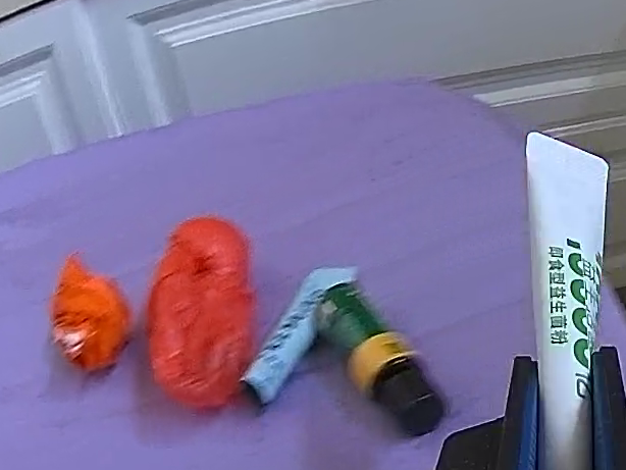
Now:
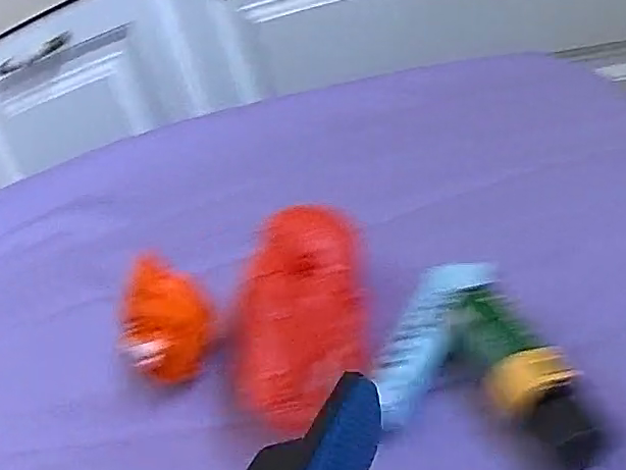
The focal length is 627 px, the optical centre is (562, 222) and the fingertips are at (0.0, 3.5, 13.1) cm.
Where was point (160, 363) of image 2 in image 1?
[83, 351]
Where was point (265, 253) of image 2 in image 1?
[170, 257]
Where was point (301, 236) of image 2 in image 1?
[200, 242]
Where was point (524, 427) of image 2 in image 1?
[374, 398]
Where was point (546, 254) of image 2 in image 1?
[408, 258]
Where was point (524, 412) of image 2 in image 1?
[375, 385]
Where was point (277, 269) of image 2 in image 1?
[180, 270]
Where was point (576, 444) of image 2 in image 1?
[412, 411]
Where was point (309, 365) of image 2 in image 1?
[204, 350]
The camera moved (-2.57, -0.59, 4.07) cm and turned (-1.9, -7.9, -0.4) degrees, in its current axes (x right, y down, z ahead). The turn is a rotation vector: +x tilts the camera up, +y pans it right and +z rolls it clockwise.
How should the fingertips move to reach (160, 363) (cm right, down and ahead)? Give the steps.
In image 1: (83, 351)
Lens distortion: too large to triangulate
Estimated depth ≈ 19.0 cm
Right of the camera ≈ -14.7 cm
Down from the camera ≈ 5.2 cm
From the fingertips = (right, down, depth) − fingertips = (-14.7, 5.2, 19.0) − (0.0, 3.5, 13.1) = (-14.7, 1.7, 5.9) cm
Would closing now pinch that exact spot? no
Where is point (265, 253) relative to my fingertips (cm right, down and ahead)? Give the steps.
In image 1: (170, 257)
Lens distortion: too large to triangulate
Estimated depth ≈ 20.7 cm
Right of the camera ≈ -10.7 cm
Down from the camera ≈ 1.1 cm
From the fingertips = (right, down, depth) − fingertips = (-10.7, 1.1, 20.7) − (0.0, 3.5, 13.1) = (-10.7, -2.4, 7.6) cm
Would closing now pinch that exact spot? no
